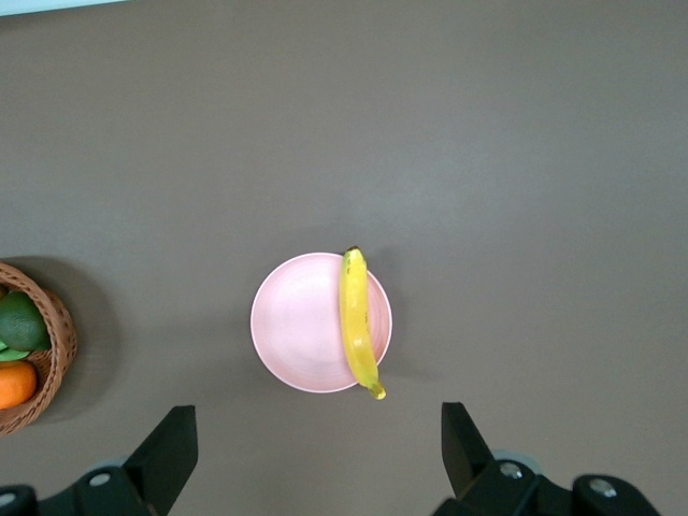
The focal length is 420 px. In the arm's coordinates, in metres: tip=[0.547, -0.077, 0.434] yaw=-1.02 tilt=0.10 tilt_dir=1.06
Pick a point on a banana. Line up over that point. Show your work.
Banana: pixel (361, 360)
Spot straight below the gripper: (349, 297)
Gap right in the image ≈ 0.016 m
Gap up in the image ≈ -0.081 m
Image right, in the arm's axes = (cos(yaw), sin(yaw)) = (cos(-1.02), sin(-1.02)) = (0.523, -0.852)
Image up, in the arm's axes = (-sin(yaw), cos(yaw)) = (0.852, 0.523)
Move = gap right × image right + gap up × image up = 0.016 × (0.523, -0.852) + (-0.081) × (0.852, 0.523) = (-0.061, -0.056) m
New position = tip + move = (0.547, -0.077) + (-0.061, -0.056) = (0.486, -0.133) m
Distance to move = √((-0.061)² + (-0.056)²) = 0.083 m
Already lined up (within 0.02 m)? 0.083 ≥ 0.02, so no
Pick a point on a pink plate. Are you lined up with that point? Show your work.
Pink plate: pixel (295, 314)
Spot straight below the gripper: (349, 297)
Gap right in the image ≈ -0.080 m
Gap up in the image ≈ -0.031 m
Image right, in the arm's axes = (cos(yaw), sin(yaw)) = (cos(-1.02), sin(-1.02)) = (0.523, -0.852)
Image up, in the arm's axes = (-sin(yaw), cos(yaw)) = (0.852, 0.523)
Move = gap right × image right + gap up × image up = -0.080 × (0.523, -0.852) + (-0.031) × (0.852, 0.523) = (-0.068, 0.052) m
New position = tip + move = (0.547, -0.077) + (-0.068, 0.052) = (0.479, -0.025) m
Distance to move = √((-0.068)² + 0.052²) = 0.086 m
Lined up (within 0.02 m)? 0.086 ≥ 0.02, so no
